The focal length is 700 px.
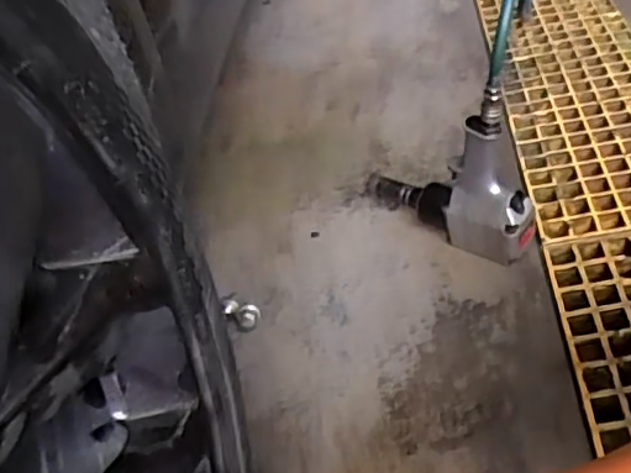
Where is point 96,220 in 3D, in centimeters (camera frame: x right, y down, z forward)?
(-12.2, -1.1, 44.1)

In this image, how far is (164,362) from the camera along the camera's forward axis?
1.625 feet

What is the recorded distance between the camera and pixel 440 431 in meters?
0.746

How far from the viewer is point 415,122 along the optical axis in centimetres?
119.9

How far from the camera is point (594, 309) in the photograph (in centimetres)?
80.8

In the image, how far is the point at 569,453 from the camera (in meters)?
0.684

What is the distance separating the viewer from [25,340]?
395 mm

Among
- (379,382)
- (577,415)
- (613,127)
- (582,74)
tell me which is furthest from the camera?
(582,74)

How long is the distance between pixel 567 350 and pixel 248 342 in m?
0.392

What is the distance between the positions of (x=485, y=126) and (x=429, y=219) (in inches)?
8.88

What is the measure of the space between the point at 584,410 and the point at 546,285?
0.192 metres

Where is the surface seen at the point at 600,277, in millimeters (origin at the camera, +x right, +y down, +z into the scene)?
(366, 55, 848)

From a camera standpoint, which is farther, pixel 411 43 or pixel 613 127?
pixel 411 43

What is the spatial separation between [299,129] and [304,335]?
484 millimetres

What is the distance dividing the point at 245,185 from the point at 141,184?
68.7 centimetres

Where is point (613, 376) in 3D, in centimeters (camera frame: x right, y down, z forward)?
(32.5, 15.5, 72.6)

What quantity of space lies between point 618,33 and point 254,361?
37.10 inches

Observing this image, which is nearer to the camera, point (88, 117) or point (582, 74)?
point (88, 117)

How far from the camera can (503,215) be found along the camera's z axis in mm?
855

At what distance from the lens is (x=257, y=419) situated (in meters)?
0.825

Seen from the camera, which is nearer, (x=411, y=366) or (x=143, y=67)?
(x=143, y=67)

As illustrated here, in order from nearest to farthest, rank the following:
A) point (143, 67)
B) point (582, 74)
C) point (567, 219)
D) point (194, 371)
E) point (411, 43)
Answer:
point (194, 371)
point (143, 67)
point (567, 219)
point (582, 74)
point (411, 43)

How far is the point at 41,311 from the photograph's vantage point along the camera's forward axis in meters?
0.456
